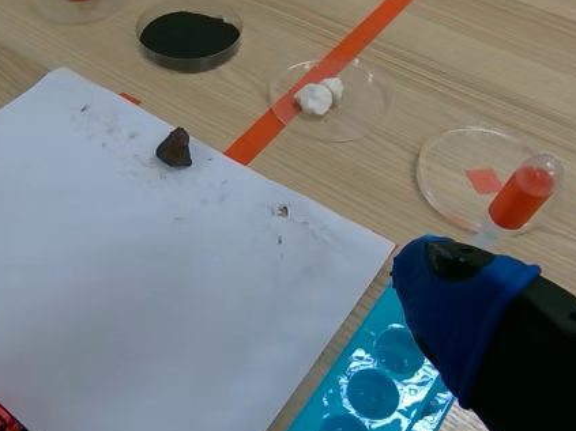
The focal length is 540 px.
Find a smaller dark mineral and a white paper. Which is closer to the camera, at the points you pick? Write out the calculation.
Smaller dark mineral: pixel (174, 152), depth ≈ 35.8 cm
White paper: pixel (150, 312), depth ≈ 30.5 cm
Comparison: 30.5 < 35.8
Closer: white paper
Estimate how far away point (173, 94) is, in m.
0.409
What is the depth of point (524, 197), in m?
0.287
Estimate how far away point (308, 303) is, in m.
0.308
